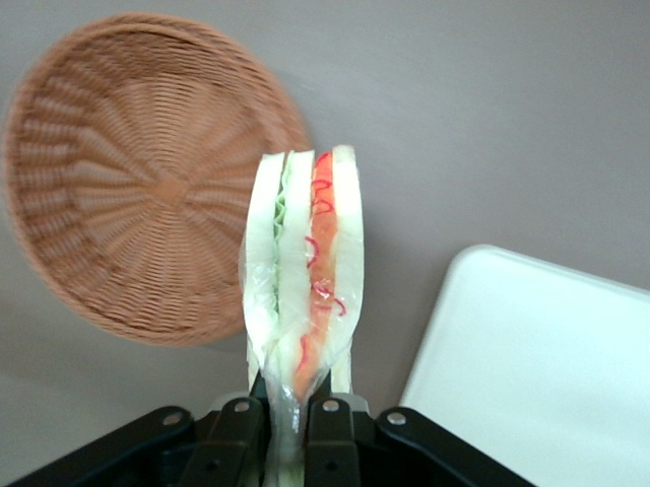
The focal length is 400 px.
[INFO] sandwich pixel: column 303, row 279
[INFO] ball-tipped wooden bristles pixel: not in frame
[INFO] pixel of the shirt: shirt not found
